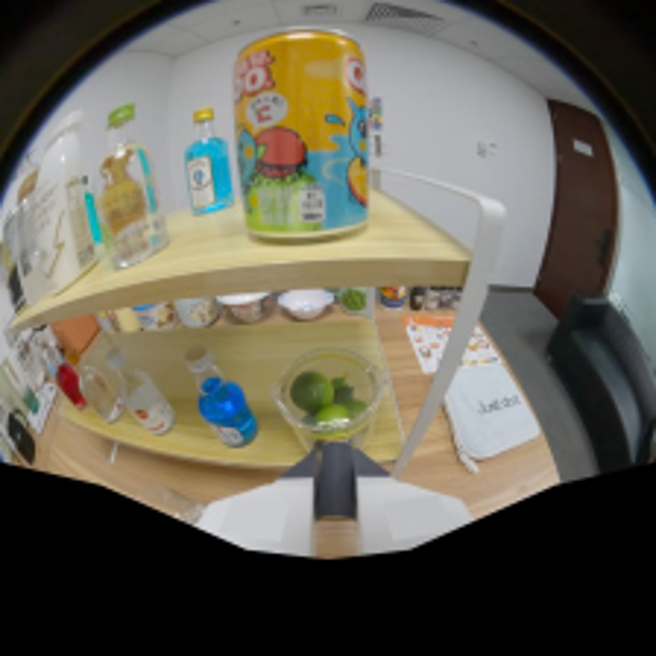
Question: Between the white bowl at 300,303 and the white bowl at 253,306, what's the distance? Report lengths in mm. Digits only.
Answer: 119

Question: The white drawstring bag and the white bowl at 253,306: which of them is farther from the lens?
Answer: white bowl

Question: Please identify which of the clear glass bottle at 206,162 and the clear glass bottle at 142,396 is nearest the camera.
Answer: clear glass bottle at 206,162

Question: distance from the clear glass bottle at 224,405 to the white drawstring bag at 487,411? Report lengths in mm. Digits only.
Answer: 407

